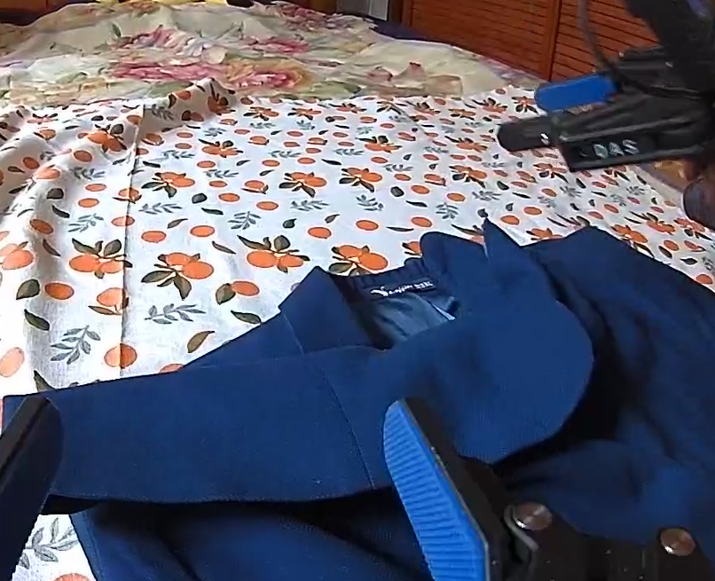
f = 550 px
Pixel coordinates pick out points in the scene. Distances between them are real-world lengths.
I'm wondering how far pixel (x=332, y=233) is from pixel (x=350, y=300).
4.9 inches
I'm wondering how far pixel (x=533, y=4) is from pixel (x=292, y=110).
33.4 inches
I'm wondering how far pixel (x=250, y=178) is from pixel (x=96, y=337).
11.0 inches
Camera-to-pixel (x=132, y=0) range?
52.7 inches
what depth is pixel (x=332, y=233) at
17.8 inches
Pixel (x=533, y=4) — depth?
47.2 inches
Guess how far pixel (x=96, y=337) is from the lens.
11.4 inches
